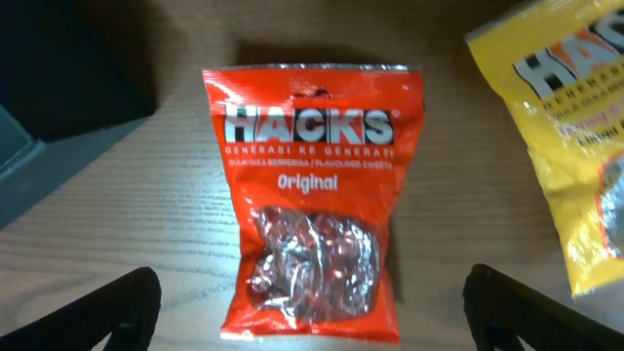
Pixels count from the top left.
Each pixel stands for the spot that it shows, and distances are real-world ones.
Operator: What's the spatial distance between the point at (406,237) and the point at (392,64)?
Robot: 10 cm
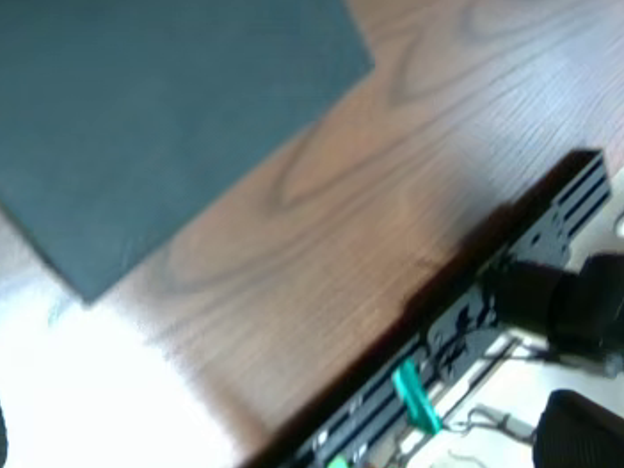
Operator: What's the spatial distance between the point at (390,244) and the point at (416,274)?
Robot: 4 cm
